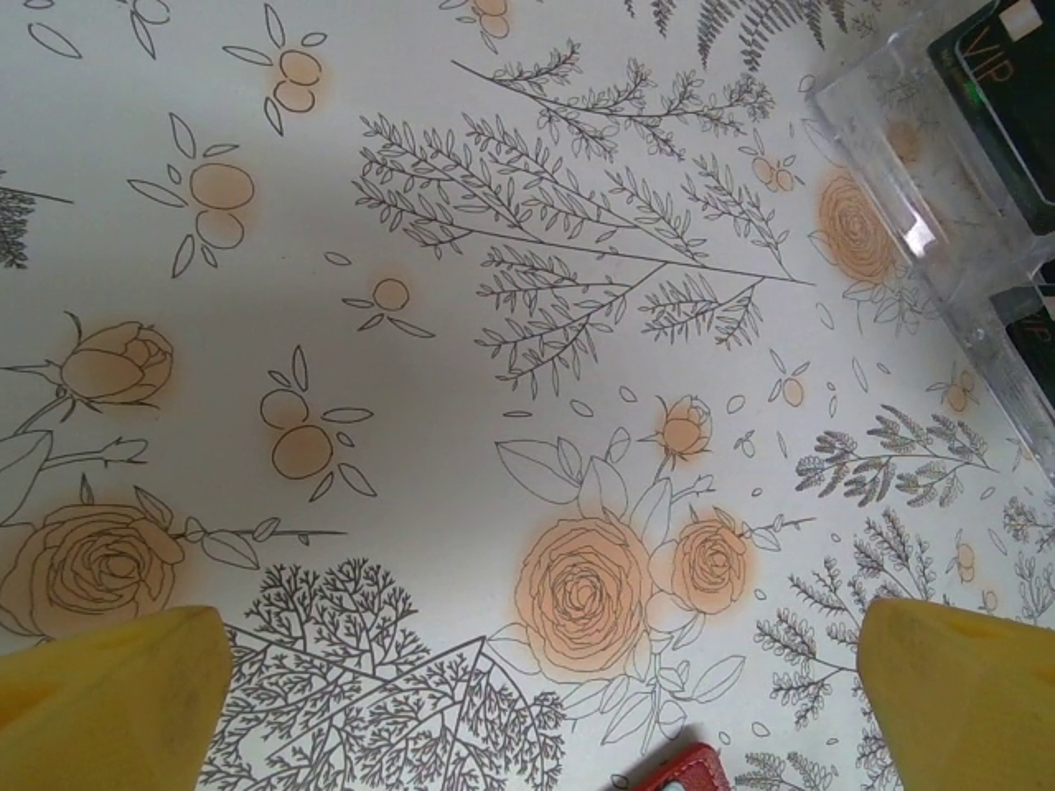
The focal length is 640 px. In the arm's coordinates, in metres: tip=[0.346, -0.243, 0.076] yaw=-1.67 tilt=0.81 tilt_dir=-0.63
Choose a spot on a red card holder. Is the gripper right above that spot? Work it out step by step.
Red card holder: pixel (698, 767)
Going straight down, the gripper lands at: (421, 600)
Gap right in the picture ≈ 0.073 m
Gap up in the picture ≈ -0.045 m
Picture right, in the arm's axes = (cos(yaw), sin(yaw)) = (cos(-1.67), sin(-1.67)) = (-0.099, -0.995)
Picture up, in the arm's axes = (-sin(yaw), cos(yaw)) = (0.995, -0.099)
Move = gap right × picture right + gap up × picture up = 0.073 × (-0.099, -0.995) + (-0.045) × (0.995, -0.099) = (-0.052, -0.068) m
New position = tip + move = (0.346, -0.243) + (-0.052, -0.068) = (0.294, -0.311) m
Distance to move = √((-0.052)² + (-0.068)²) = 0.086 m
Lined up (within 0.02 m)? 0.086 ≥ 0.02, so no
